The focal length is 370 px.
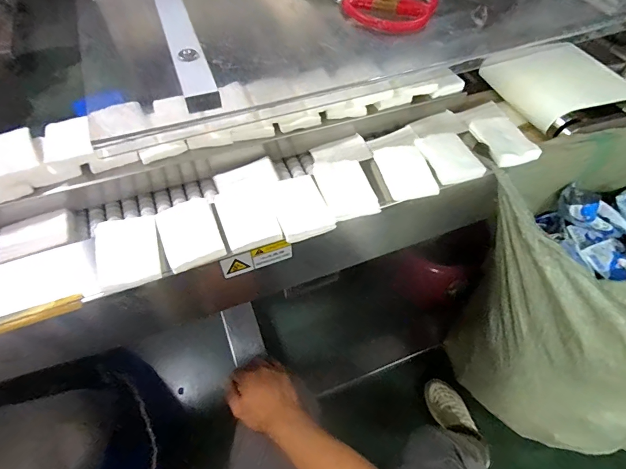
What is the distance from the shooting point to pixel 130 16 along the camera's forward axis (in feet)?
2.188

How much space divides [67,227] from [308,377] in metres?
1.006

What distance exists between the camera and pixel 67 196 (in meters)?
0.579

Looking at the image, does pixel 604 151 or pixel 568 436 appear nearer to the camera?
pixel 604 151

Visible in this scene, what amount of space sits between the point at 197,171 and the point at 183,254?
22.8 cm

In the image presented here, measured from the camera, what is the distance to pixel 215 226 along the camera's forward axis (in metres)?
0.524

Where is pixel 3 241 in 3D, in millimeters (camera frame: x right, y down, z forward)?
(-464, 10, 548)

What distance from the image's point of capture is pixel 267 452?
588mm

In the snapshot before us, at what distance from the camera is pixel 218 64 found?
35.1 centimetres

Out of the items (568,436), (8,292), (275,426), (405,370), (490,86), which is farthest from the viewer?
(405,370)

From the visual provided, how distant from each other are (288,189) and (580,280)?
52.1 centimetres

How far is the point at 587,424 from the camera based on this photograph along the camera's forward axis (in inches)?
33.93

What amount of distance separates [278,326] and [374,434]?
1.550ft

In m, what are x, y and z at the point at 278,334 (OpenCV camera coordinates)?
(-0.123, 0.357, 1.333)

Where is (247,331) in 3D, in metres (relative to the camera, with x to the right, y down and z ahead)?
(-0.228, 0.333, 1.283)

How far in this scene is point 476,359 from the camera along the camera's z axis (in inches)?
41.15

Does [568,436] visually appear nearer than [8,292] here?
No

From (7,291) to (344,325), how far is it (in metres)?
1.099

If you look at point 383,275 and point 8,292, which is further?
point 383,275

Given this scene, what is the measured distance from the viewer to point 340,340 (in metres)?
1.397

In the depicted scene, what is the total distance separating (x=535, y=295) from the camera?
71.2 cm

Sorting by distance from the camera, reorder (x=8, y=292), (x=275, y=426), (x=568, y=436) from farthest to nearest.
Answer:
1. (x=568, y=436)
2. (x=275, y=426)
3. (x=8, y=292)

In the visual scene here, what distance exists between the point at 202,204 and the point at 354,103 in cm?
32.8
